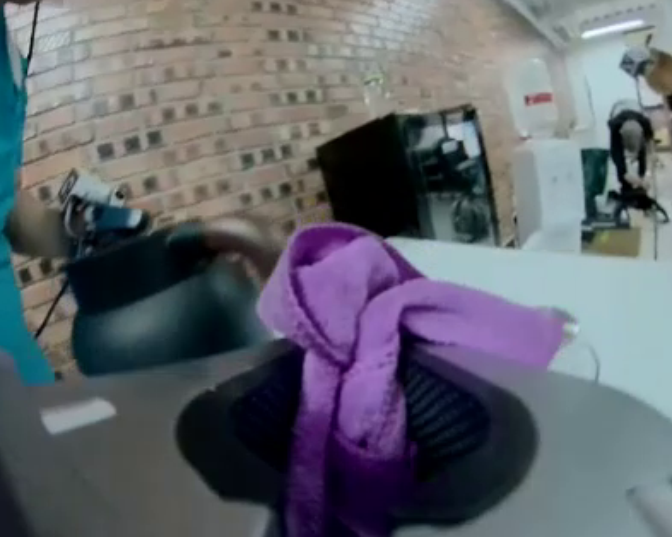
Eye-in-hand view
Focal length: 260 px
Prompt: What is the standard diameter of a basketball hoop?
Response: 18 inches (about 46 cm)

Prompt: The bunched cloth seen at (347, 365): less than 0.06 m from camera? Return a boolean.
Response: false

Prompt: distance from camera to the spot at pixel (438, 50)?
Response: From where the picture was taken, the spot at pixel (438, 50) is about 1.054 m away.

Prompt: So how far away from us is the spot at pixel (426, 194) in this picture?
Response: The distance between the lens and the spot at pixel (426, 194) is 0.552 m.

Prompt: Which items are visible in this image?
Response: A purple cloth, a dark rounded container, a white surface, a black box-like cabinet, a brick wall and people are visible.

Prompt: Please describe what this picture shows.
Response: A bunched purple cloth is seen close to the camera in a room with a patterned brick wall, a black cabinet-like object, a white surface and people partly in view.

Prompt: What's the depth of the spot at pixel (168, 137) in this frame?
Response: The spot at pixel (168, 137) has a depth from the camera of 0.591 m.

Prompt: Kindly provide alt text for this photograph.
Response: Purple cloth at a gripper in a brick-walled room.

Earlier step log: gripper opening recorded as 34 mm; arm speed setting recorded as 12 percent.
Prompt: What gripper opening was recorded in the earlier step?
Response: The recorded gripper opening was 34 mm.

